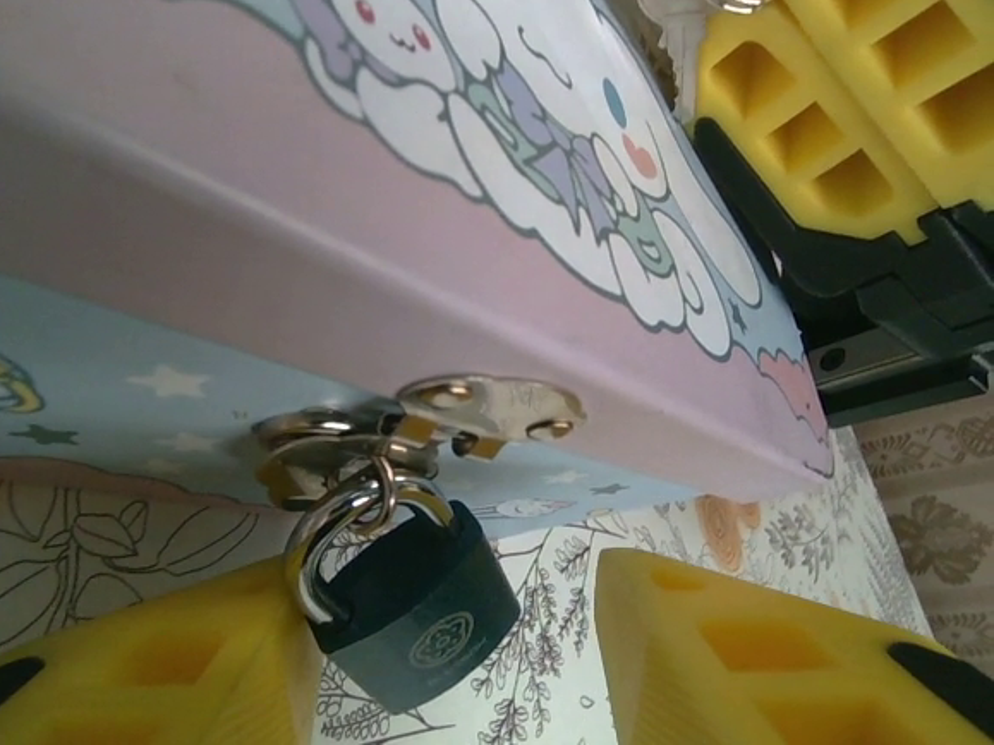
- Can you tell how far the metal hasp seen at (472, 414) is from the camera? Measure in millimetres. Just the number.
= 64
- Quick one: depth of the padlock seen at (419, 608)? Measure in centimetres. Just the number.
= 7.6
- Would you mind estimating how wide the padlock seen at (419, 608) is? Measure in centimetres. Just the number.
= 2.3
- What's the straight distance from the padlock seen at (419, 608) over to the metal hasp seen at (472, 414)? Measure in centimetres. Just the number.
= 2.7
